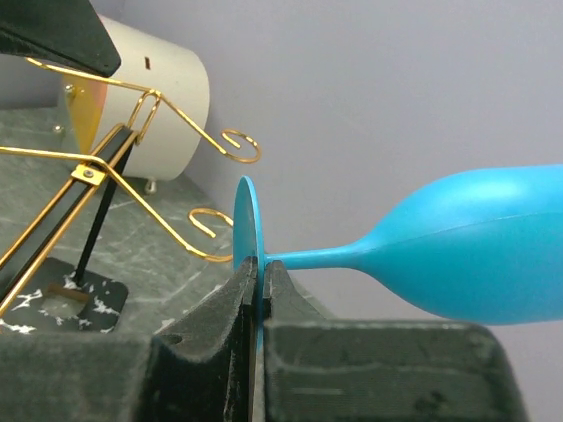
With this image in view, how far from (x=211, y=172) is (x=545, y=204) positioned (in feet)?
2.31

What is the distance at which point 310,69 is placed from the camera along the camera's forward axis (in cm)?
64.8

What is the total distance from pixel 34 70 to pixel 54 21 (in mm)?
701

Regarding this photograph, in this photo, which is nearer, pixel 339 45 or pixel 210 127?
pixel 339 45

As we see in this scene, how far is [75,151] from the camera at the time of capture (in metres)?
0.60

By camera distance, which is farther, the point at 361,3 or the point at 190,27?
the point at 190,27

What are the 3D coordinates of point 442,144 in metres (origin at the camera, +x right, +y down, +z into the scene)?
(0.236, -0.097, 0.578)

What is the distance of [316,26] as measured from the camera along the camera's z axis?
2.043ft

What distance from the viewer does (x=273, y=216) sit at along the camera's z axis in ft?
2.53

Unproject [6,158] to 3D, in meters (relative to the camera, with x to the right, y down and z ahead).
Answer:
(-0.442, -0.084, 0.625)

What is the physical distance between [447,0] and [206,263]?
0.54m

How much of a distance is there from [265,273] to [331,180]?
1.872ft

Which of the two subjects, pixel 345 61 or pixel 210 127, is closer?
pixel 345 61

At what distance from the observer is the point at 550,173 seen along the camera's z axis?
184mm

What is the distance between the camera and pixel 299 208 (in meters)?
0.74

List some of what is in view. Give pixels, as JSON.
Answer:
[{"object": "blue wine glass", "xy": [492, 237]}]

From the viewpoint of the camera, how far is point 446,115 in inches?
22.18

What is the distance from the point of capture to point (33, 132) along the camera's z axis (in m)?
0.70
